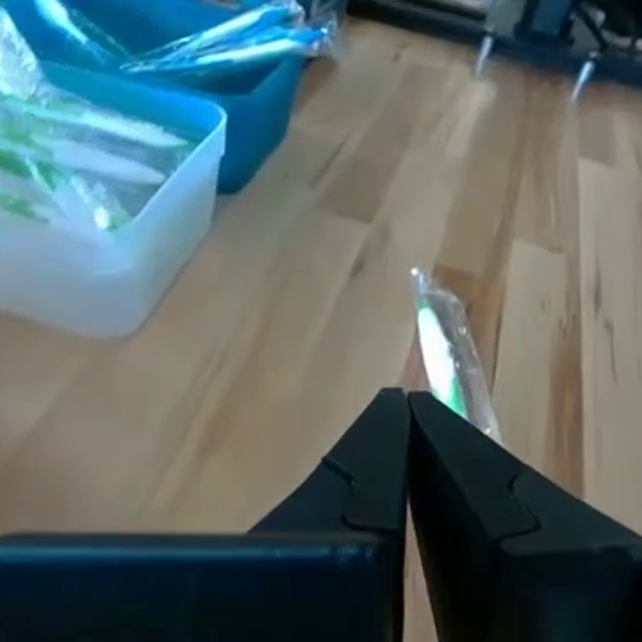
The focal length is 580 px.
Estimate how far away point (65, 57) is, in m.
0.377
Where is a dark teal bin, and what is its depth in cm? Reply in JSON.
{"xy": [254, 95], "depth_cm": 32.5}
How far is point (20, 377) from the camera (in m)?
0.250
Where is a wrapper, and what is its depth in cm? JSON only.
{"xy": [452, 366], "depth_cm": 27.9}
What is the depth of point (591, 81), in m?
0.632
